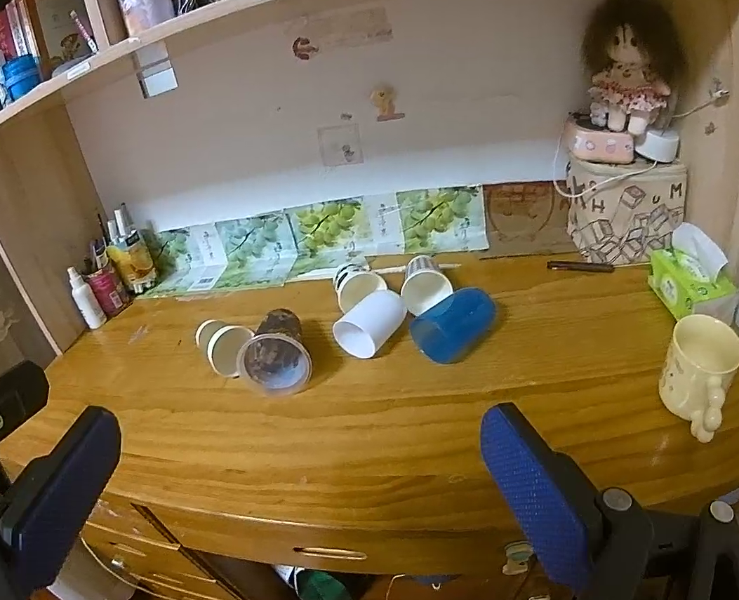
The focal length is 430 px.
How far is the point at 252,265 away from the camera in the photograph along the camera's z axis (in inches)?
33.04

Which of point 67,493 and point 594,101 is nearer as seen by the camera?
point 67,493

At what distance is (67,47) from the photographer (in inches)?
20.77

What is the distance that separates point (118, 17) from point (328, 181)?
45.6cm

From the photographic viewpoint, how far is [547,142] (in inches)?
26.13

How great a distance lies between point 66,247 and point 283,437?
609 millimetres

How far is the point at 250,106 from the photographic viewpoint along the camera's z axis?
26.72 inches

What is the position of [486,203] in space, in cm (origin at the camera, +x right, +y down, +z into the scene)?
(21.2, -16.7, 74.0)

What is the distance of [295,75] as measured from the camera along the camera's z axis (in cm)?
64.3

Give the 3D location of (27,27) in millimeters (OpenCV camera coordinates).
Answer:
(-550, -462, 441)

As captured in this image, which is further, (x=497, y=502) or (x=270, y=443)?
(x=270, y=443)

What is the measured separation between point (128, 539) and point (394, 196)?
75.2 centimetres

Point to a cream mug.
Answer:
(698, 364)

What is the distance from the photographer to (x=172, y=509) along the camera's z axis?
403 mm

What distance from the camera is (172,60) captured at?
631 millimetres

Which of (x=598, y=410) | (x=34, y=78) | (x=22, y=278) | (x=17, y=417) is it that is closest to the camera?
(x=17, y=417)

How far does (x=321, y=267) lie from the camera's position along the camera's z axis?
783 mm

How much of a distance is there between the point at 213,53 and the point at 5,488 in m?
0.75
